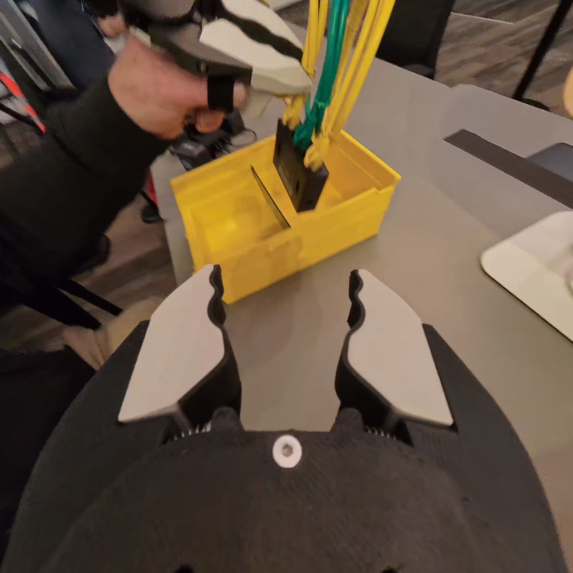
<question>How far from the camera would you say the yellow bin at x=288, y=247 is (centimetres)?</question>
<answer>Estimated at 31.3 centimetres.</answer>
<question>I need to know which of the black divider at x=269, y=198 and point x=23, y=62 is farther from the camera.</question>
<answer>That would be point x=23, y=62.</answer>
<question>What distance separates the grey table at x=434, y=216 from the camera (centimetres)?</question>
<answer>About 38.2 centimetres.</answer>
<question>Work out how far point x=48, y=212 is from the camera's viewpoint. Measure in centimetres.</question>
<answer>Approximately 27.5 centimetres.</answer>
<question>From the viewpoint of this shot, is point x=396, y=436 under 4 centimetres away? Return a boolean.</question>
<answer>false</answer>
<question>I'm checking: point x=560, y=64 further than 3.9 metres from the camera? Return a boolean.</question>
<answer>false</answer>
